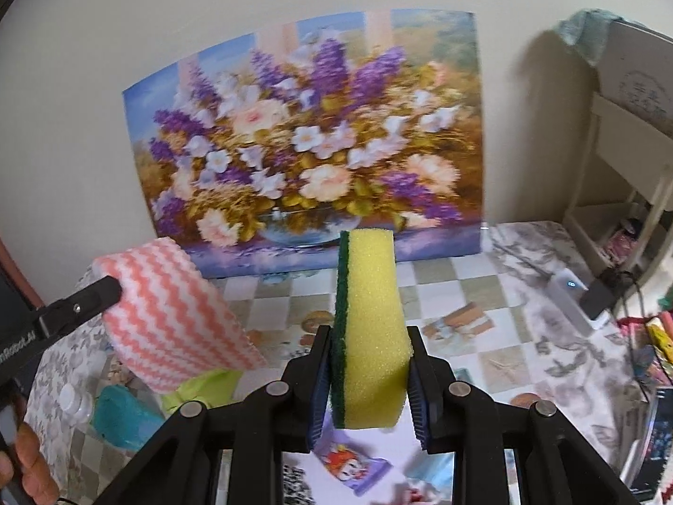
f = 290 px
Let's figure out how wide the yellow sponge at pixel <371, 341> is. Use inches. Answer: 1.1 inches
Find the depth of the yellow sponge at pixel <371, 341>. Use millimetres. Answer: 99 millimetres
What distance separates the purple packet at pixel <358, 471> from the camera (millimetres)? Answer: 238 millimetres
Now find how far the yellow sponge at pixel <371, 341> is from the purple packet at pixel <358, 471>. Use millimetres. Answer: 234 millimetres
